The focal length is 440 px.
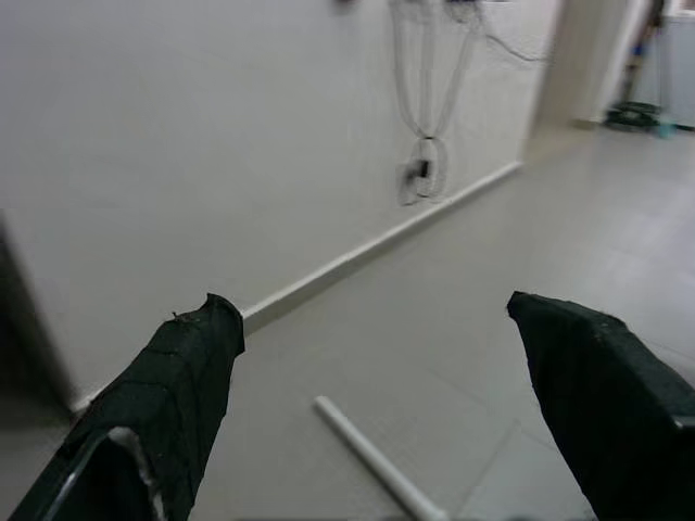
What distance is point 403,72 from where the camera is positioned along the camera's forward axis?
4.274 feet

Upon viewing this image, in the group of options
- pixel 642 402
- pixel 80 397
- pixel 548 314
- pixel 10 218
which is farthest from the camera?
pixel 80 397

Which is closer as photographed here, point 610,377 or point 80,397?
point 610,377

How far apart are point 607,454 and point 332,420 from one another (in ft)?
3.16

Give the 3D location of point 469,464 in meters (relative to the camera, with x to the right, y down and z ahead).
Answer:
(0.239, 0.413, 0.888)

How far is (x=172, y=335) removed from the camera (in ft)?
0.26

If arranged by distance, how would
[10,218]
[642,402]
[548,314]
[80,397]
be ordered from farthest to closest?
[80,397] > [10,218] > [548,314] > [642,402]

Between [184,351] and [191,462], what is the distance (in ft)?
0.06

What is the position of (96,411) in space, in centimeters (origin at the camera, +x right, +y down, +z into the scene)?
(-3.6, 2.2, 6.2)

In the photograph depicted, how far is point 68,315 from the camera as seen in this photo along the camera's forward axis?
83.7 cm

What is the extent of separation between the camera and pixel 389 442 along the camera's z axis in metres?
0.93

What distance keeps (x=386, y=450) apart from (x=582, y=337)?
0.92 meters

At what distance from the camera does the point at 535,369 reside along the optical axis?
95mm

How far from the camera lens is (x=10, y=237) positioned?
724 millimetres

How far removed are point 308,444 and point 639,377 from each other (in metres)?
0.95

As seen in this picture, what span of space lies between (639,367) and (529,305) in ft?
0.11

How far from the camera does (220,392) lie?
8.8 centimetres

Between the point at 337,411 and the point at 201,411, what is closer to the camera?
the point at 201,411

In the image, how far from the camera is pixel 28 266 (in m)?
0.76

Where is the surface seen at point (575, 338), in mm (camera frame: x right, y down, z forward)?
(42, 15, 82)

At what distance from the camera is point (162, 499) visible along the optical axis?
2.57 inches

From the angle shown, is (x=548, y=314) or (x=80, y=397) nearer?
(x=548, y=314)

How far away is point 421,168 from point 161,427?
1.59 m
